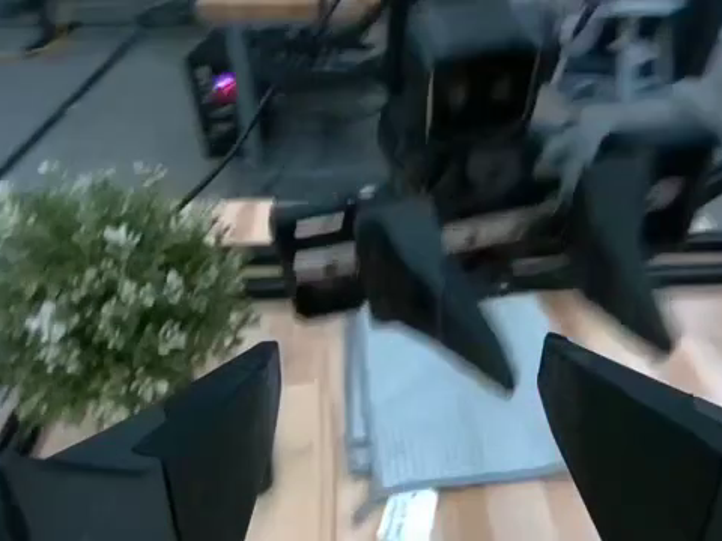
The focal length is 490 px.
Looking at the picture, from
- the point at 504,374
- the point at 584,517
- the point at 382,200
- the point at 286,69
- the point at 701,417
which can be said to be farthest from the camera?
the point at 286,69

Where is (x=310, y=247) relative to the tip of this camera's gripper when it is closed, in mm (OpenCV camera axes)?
(-31, -30, 91)

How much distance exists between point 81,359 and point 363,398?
22.3 cm

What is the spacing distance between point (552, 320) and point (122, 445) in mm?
484

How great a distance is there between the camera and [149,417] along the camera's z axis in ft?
0.228

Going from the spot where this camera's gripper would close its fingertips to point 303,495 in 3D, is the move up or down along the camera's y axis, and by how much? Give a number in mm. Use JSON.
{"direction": "down", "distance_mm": 147}

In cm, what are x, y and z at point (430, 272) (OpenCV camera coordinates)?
(2.5, 0.1, 17.5)

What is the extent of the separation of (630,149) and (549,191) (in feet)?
0.113

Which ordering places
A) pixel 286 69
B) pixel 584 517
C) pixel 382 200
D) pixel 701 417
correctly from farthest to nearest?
1. pixel 286 69
2. pixel 584 517
3. pixel 382 200
4. pixel 701 417

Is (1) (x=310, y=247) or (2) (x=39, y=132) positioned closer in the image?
(1) (x=310, y=247)

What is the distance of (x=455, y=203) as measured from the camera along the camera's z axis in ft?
0.661

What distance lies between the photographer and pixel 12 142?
260.6 cm

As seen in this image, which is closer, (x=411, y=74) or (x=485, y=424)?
(x=411, y=74)

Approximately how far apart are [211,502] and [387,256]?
128 mm

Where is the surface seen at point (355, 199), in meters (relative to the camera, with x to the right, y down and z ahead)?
(-0.002, -0.028, 0.192)

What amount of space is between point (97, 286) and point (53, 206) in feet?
0.189

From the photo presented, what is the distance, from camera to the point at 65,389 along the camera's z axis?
10.73 inches

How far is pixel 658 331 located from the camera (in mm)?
165

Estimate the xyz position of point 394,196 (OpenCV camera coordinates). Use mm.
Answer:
(13, -29, 191)

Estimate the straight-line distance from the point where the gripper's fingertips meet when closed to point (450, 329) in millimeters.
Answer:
63

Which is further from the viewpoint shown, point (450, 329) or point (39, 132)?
point (39, 132)

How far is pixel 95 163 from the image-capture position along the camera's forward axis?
8.010 ft

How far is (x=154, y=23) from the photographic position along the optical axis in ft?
13.234

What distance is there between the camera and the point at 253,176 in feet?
7.191

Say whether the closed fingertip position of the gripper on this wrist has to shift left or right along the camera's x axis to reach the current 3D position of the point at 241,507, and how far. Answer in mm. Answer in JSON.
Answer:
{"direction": "left", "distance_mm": 31}

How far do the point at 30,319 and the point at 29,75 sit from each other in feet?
12.904

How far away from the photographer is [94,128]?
2715mm
